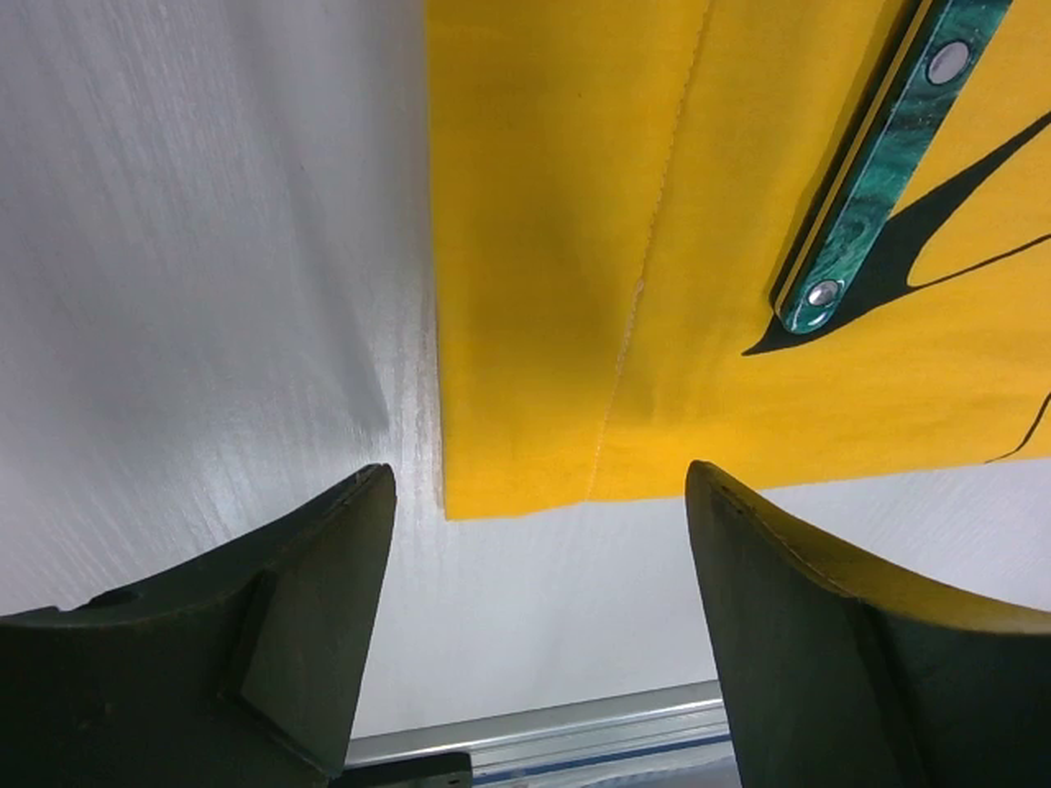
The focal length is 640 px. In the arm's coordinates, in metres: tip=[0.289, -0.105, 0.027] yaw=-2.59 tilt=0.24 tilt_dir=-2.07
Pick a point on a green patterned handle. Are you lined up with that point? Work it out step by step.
Green patterned handle: at (943, 45)
Going straight down, the gripper lands at: (527, 438)
Error right in the picture ≈ 0.065 m
Error up in the picture ≈ 0.088 m
Picture right, in the arm's axes = (cos(yaw), sin(yaw)) = (cos(-2.59), sin(-2.59)) = (-0.852, -0.524)
Picture up, in the arm's axes = (-sin(yaw), cos(yaw)) = (0.524, -0.852)
Move = error right × picture right + error up × picture up = 0.065 × (-0.852, -0.524) + 0.088 × (0.524, -0.852) = (-0.009, -0.109) m
Goal = tip + move = (0.289, -0.105) + (-0.009, -0.109) = (0.280, -0.214) m
Distance to move = √((-0.009)² + (-0.109)²) = 0.109 m
Lined up (within 0.02 m)? 0.109 ≥ 0.02, so no
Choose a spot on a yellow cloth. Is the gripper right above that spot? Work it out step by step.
Yellow cloth: at (629, 148)
Going straight down, the gripper lands at: (527, 438)
Error right in the picture ≈ 0.018 m
Error up in the picture ≈ 0.072 m
Picture right, in the arm's axes = (cos(yaw), sin(yaw)) = (cos(-2.59), sin(-2.59)) = (-0.852, -0.524)
Picture up, in the arm's axes = (-sin(yaw), cos(yaw)) = (0.524, -0.852)
Move = error right × picture right + error up × picture up = 0.018 × (-0.852, -0.524) + 0.072 × (0.524, -0.852) = (0.022, -0.071) m
Goal = tip + move = (0.289, -0.105) + (0.022, -0.071) = (0.311, -0.176) m
Distance to move = √(0.022² + (-0.071)²) = 0.074 m
Lined up (within 0.02 m)? 0.074 ≥ 0.02, so no
